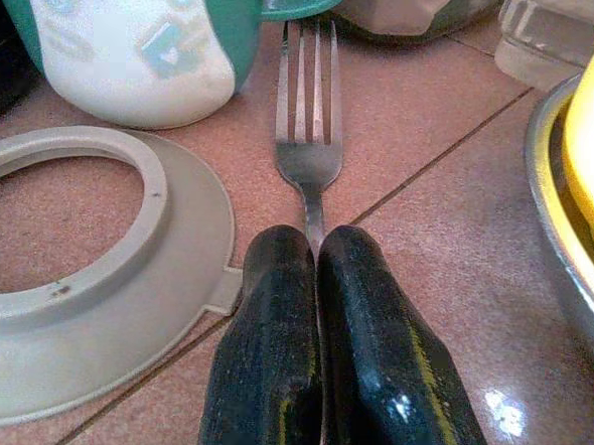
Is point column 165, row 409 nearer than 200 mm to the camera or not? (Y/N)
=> Y.
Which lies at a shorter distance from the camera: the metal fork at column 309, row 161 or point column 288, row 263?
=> point column 288, row 263
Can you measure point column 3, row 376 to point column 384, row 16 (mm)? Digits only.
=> 183
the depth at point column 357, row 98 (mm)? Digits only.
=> 171
